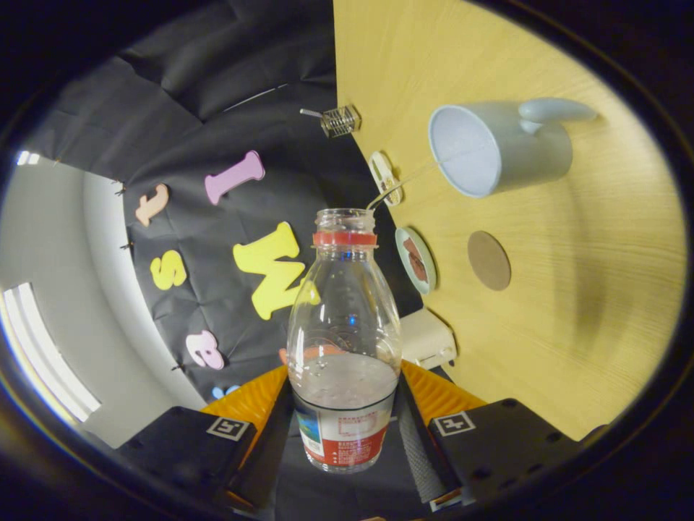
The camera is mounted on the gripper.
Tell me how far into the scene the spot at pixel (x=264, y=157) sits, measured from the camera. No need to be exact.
0.83 metres.

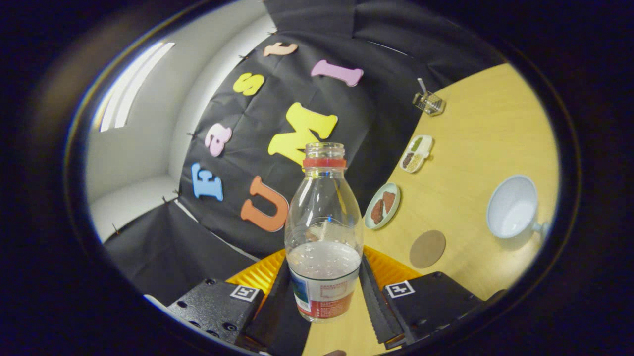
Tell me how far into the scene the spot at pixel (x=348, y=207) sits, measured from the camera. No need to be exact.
0.10 metres.

